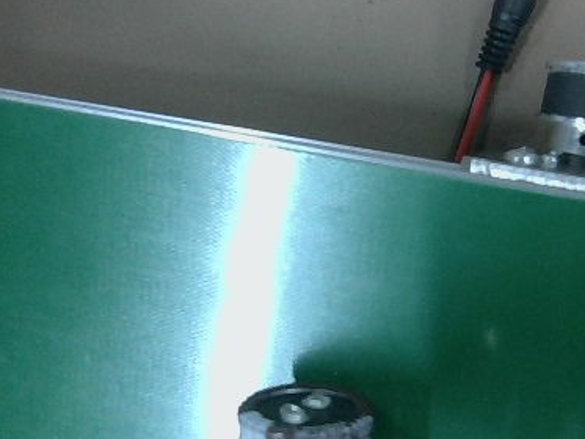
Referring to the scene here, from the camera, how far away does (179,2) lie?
0.250 m

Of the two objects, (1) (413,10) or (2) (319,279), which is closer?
(2) (319,279)

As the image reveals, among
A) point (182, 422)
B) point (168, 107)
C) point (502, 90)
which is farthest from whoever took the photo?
point (168, 107)

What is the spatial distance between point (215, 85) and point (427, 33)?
7.3 centimetres

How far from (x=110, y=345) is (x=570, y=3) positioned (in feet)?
0.519

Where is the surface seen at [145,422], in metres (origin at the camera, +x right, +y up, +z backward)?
(-0.038, -0.053, -0.192)

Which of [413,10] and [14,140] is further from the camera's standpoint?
[413,10]

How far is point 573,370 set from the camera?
14.9 cm

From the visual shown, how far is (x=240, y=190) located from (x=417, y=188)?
0.043 metres

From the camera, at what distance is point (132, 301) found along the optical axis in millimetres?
189

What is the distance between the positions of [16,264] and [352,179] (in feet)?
0.320

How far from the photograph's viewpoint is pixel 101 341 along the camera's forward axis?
0.195 metres

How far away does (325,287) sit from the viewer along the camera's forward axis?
169 mm

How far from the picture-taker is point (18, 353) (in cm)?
20.6

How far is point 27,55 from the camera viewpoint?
27.5 cm

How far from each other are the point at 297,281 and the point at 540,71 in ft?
0.325

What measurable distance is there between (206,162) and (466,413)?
8.5 centimetres

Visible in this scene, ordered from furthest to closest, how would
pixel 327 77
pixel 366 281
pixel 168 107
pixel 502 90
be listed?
pixel 168 107
pixel 327 77
pixel 502 90
pixel 366 281

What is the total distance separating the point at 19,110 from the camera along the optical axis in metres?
0.197

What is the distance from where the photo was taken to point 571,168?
0.158 metres

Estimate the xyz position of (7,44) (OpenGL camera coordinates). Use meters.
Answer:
(-0.102, 0.063, -0.277)

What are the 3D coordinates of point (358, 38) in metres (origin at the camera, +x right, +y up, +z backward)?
(0.021, 0.056, -0.228)

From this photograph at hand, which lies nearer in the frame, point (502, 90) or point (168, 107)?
point (502, 90)
